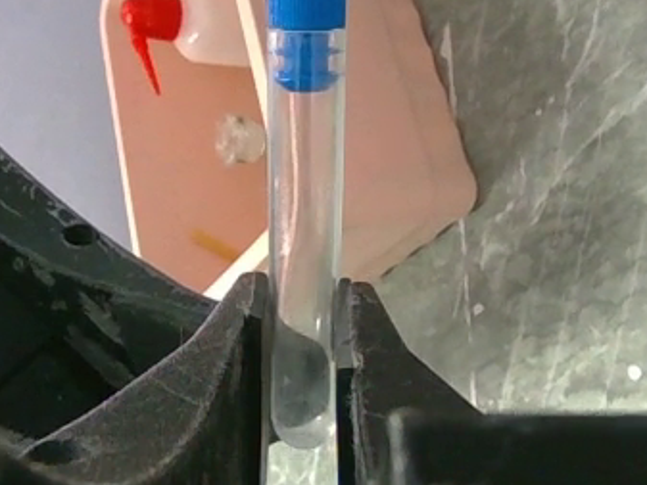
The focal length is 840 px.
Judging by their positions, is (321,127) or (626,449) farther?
(321,127)

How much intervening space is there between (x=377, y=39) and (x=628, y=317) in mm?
213

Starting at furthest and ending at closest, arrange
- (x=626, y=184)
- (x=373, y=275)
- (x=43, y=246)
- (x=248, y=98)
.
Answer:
(x=248, y=98) > (x=373, y=275) > (x=626, y=184) > (x=43, y=246)

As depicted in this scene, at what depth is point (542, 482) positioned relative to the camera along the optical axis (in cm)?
3.3

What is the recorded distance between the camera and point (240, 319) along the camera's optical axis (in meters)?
0.12

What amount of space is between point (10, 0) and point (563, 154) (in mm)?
688

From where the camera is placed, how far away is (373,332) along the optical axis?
0.11m

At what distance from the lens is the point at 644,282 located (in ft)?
1.29

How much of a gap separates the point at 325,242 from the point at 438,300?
0.39 meters

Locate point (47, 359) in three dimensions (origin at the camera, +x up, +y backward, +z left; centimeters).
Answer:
(-2.8, -20.6, 6.7)

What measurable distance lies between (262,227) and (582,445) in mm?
581

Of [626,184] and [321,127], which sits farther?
[626,184]

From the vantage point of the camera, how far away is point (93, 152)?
92.7cm

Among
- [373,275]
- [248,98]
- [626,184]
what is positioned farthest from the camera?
[248,98]

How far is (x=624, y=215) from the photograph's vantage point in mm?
403

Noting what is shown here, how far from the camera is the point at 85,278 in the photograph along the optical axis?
188 millimetres

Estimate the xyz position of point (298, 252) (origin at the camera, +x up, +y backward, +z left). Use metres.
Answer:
(-0.001, -0.140, 0.004)

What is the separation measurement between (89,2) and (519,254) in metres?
0.67

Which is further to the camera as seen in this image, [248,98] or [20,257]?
[248,98]

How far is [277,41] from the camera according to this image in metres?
0.13

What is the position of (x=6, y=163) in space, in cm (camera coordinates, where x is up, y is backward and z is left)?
(2.0, -21.0, 7.9)

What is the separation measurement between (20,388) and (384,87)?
317 millimetres

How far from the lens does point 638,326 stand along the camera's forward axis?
1.305 feet
